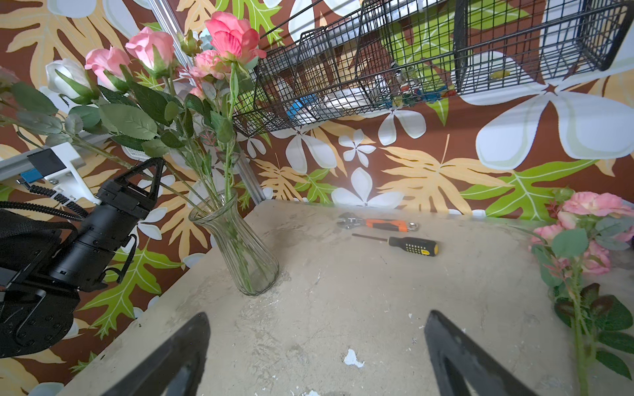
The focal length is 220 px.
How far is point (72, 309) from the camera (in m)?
0.291
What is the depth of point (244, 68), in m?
0.341
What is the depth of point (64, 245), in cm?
30.3
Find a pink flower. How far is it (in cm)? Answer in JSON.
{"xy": [234, 37], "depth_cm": 30.2}
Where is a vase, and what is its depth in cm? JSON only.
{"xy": [252, 263], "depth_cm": 48.0}
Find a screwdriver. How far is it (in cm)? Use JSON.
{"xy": [414, 245], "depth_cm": 42.9}
